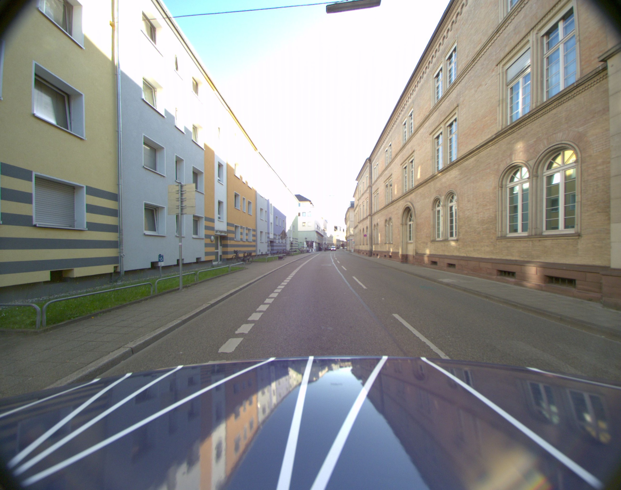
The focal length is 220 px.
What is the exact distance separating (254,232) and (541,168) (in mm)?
21318

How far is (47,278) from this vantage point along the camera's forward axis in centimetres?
577

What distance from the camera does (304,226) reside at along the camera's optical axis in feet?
218

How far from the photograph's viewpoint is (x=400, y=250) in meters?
19.7

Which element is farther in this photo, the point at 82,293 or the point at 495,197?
the point at 495,197

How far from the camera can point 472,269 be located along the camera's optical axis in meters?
10.2

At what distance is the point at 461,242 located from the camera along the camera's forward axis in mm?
11092

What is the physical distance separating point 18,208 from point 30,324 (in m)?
3.08

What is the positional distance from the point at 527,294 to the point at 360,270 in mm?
8219

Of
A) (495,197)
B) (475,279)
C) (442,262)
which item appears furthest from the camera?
(442,262)

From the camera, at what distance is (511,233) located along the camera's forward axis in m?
8.45

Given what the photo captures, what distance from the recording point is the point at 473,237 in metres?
10.2

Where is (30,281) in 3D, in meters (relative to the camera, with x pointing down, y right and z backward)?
(0.85, -6.96, -5.40)

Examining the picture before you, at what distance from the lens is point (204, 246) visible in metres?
13.5

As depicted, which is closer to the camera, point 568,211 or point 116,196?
point 568,211

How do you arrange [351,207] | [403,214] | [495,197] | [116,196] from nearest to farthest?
[116,196] < [495,197] < [403,214] < [351,207]

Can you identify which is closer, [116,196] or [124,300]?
[124,300]

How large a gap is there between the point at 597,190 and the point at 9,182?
14.3 meters

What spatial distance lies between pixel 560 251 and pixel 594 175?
2.14 m

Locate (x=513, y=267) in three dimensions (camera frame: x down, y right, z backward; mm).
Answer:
(714, 7368, -7948)

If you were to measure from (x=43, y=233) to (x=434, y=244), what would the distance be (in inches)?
659

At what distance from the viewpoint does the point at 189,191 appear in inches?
276

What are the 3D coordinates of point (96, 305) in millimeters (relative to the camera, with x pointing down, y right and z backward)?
(1413, -5252, -5314)
